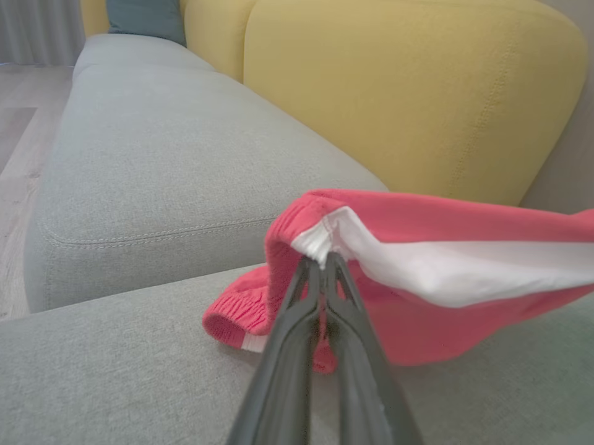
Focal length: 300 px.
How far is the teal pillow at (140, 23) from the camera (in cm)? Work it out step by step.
True span ≈ 43.5 cm
Opposite edges: (110, 23), (182, 23)
Span in the image = 182 − 110 = 72 px
Depth = focal length × true span / span in the image = 300 × 43.5 / 72 = 181.2 cm
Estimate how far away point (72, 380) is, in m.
0.17
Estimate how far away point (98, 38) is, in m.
1.62
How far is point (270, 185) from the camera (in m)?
0.46
